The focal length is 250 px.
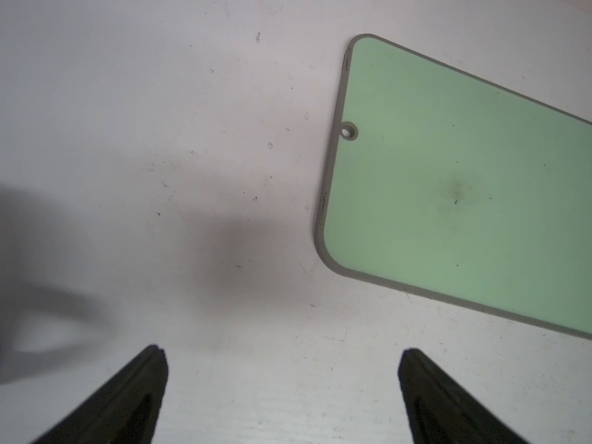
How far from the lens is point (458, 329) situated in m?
0.214

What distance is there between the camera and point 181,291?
6.82 inches

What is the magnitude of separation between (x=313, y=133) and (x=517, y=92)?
25.4 centimetres

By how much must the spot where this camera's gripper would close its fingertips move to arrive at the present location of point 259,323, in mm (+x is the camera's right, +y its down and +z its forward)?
(-24, 19, 84)

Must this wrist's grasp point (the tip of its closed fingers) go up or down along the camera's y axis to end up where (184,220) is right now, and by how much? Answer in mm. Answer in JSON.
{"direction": "up", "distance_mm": 50}

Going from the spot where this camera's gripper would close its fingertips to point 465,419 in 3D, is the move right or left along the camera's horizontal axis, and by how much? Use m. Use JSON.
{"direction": "right", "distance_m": 0.047}

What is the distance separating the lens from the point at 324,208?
0.666ft

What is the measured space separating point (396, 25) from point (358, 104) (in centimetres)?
12.7

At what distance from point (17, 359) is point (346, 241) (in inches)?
8.90

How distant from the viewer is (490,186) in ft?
0.817

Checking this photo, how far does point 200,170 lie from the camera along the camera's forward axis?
196 millimetres

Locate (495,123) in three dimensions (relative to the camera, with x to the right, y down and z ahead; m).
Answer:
(0.213, -0.099, 0.271)

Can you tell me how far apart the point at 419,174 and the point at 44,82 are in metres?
0.319

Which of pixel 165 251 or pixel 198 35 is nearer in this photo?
pixel 165 251

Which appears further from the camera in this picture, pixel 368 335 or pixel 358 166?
pixel 358 166

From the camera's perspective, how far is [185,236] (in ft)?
0.597

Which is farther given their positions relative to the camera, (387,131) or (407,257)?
(387,131)

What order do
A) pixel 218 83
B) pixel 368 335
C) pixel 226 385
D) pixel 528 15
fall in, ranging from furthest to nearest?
pixel 528 15 > pixel 218 83 > pixel 368 335 > pixel 226 385

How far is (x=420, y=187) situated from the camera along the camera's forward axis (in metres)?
0.230

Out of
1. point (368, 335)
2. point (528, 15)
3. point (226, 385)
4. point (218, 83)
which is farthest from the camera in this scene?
point (528, 15)

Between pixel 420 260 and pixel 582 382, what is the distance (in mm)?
176

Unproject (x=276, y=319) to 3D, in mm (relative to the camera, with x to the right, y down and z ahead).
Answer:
(-15, 67, 183)

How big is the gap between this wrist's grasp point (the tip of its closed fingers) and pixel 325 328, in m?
0.101

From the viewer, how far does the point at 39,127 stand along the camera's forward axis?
17.6 cm

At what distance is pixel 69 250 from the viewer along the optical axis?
0.163m

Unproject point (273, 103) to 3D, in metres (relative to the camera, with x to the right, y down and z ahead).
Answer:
(-0.020, -0.101, 0.225)

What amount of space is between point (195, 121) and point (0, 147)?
0.134 m
